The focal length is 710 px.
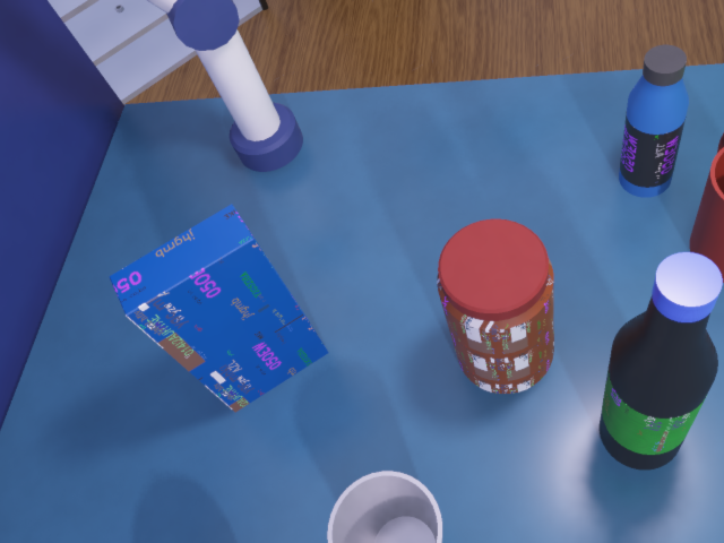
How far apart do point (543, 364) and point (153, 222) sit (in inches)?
16.86

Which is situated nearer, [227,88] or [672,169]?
[672,169]

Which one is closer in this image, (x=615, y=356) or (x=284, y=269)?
(x=615, y=356)

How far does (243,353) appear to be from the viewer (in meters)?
0.56

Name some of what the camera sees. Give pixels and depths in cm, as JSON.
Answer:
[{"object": "jar", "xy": [499, 303], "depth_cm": 44.7}, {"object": "box", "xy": [220, 310], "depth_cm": 50.3}, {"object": "bottle", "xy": [654, 123], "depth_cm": 54.5}]

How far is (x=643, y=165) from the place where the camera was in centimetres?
59.0

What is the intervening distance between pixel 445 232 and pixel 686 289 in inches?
13.31

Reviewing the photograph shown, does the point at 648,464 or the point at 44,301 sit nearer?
the point at 648,464

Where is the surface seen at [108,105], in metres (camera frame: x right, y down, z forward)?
(-0.294, -0.192, 0.840)

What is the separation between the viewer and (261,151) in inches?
28.18

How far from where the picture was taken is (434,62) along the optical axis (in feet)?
5.73

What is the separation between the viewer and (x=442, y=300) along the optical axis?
480 mm

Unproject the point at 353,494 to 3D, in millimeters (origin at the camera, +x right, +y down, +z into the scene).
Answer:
(-6, 151, 481)

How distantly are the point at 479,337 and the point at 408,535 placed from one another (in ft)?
0.54

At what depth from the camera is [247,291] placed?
0.50 m

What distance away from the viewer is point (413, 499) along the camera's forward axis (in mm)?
496

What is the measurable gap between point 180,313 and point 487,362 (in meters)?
0.22

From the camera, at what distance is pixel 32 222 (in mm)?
719
